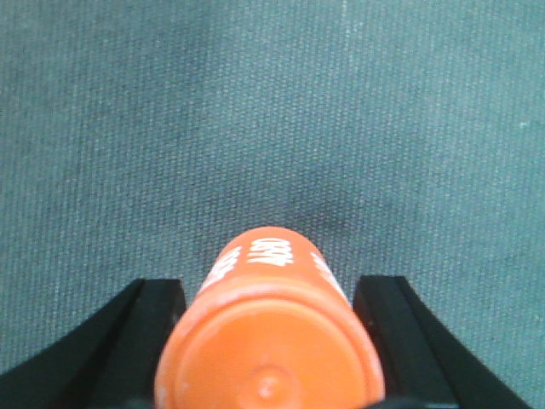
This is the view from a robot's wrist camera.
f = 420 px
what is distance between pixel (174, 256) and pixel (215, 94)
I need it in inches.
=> 2.6
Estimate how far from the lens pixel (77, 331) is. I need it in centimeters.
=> 8.3
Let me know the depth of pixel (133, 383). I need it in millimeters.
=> 73
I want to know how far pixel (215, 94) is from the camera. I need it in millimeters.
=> 163
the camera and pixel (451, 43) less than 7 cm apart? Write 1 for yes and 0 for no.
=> 0
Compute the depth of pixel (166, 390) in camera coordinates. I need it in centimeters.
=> 7.5
